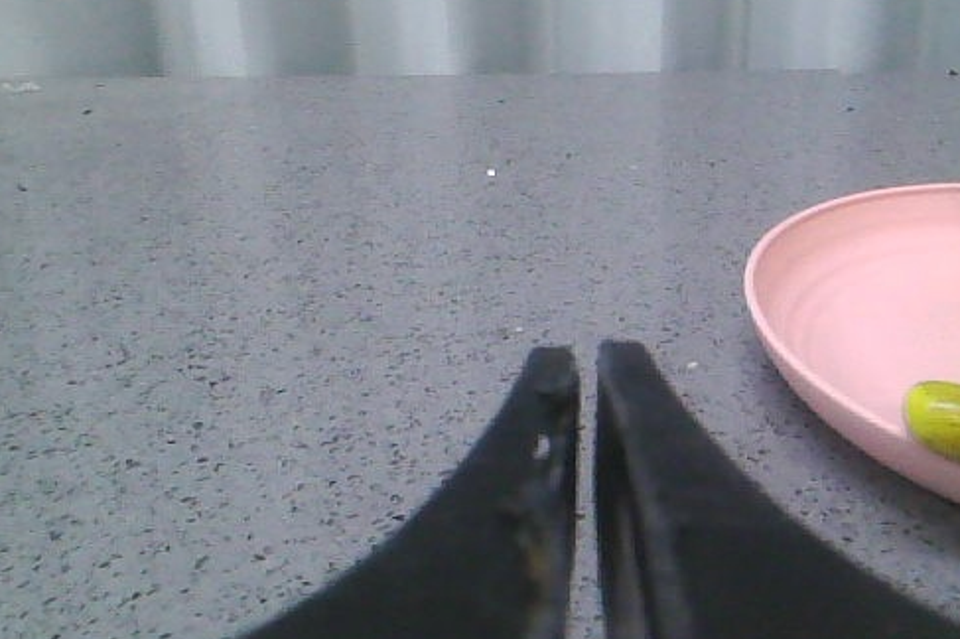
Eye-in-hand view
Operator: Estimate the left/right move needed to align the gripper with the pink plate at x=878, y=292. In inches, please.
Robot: right 4.4 in
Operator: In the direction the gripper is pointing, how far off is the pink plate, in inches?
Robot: 8.6 in
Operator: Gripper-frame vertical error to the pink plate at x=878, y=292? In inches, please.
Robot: down 3.5 in
